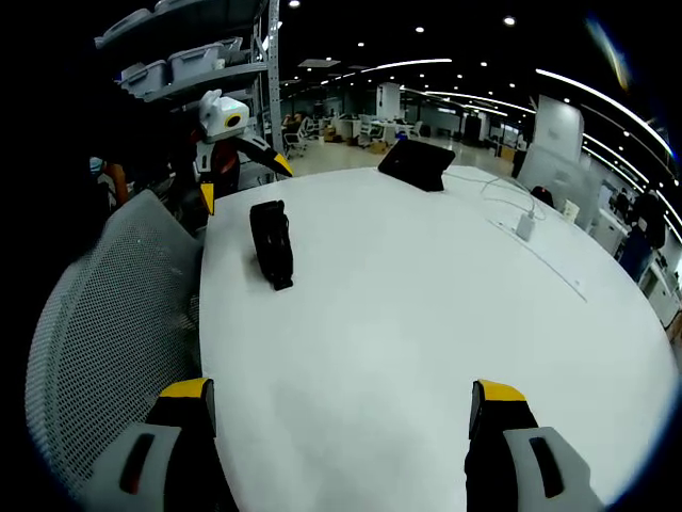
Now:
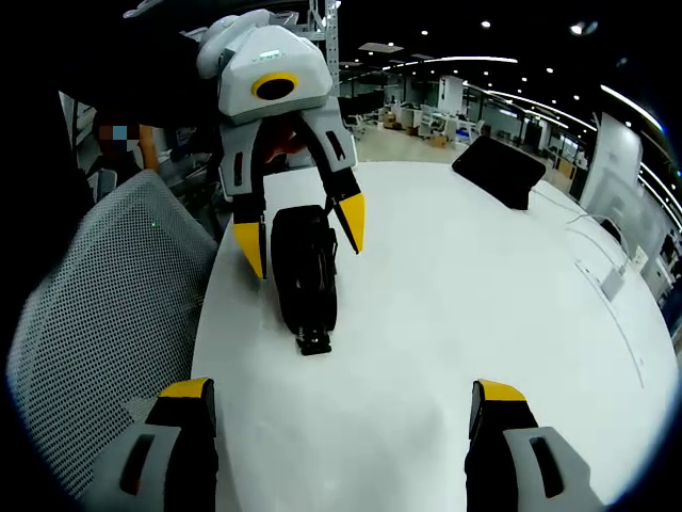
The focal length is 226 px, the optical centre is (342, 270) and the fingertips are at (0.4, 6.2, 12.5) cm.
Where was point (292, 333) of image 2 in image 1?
[267, 280]
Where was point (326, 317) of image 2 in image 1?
[288, 268]
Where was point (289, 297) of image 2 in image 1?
[263, 251]
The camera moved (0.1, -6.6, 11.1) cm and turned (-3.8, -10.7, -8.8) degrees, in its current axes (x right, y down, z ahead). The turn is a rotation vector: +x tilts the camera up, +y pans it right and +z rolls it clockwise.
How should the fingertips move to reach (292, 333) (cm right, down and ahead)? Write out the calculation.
Same point in image 1: (267, 280)
Lens distortion: small
Corrected for the turn = (267, 280) rotated by (3.8, 10.7, 8.8) degrees = (312, 257)
Parallax in y = 257 - 333 = -76 px
Pixels from centre = 257 - 270 = -13 px
Depth = (focal length · move down - pixels from centre · move ahead) / parallax = (226 · (-6.6) - (-13) · 11.1) / (-76) = (-1491.6 - (-144.3)) / (-76) = -1347.3 / (-76) = 17.7 cm
Right of the camera ≈ -4.1 cm
Down from the camera ≈ 5.2 cm
Offset = (right, down, depth) - fingertips = (-4.1, 5.2, 17.7) - (0.4, 6.2, 12.5) = (-4.5, -1.0, 5.2) cm
Would the fingertips close on that exact spot? no
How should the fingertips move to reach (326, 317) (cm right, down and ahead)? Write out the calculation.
Same point in image 1: (288, 268)
Lens distortion: small
Corrected for the turn = (288, 268) rotated by (3.8, 10.7, 8.8) degrees = (333, 248)
Parallax in y = 248 - 317 = -69 px
Pixels from centre = 248 - 270 = -22 px
Depth = (focal length · move down - pixels from centre · move ahead) / parallax = (226 · (-6.6) - (-22) · 11.1) / (-69) = (-1491.6 - (-244.2)) / (-69) = -1247.4 / (-69) = 18.1 cm
Right of the camera = (x - centre x) · depth / focal length = (326 - 342) · 18.1 / 226 = -1.3 cm
Down from the camera = (y - centre y) · depth / focal length = (317 - 270) · 18.1 / 226 = 3.8 cm
Offset = (right, down, depth) - fingertips = (-1.3, 3.8, 18.1) - (0.4, 6.2, 12.5) = (-1.7, -2.4, 5.6) cm
Would the fingertips close on that exact spot? no
